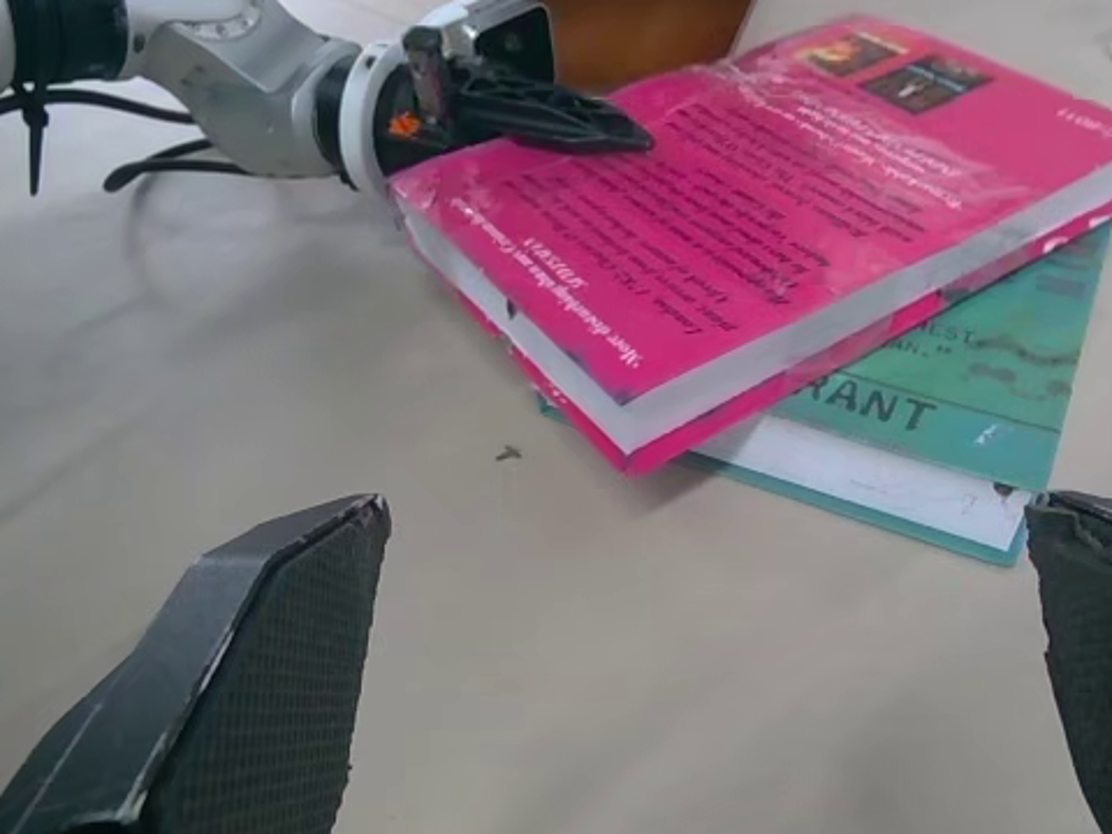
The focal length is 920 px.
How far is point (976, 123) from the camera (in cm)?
33.9
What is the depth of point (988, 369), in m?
0.280
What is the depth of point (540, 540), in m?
0.279
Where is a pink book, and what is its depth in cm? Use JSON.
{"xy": [837, 177], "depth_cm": 31.7}
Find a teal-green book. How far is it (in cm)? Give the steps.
Pixel: (930, 439)
Endpoints: (897, 341), (1016, 558)
Size in pixels = sqrt((1016 - 897)^2 + (558 - 341)^2) = 247 px
Actual size ≈ 7.5 cm
Distance from the camera = focal length * actual size / size in pixels = 920 * 7.5 / 247 = 27.9 cm
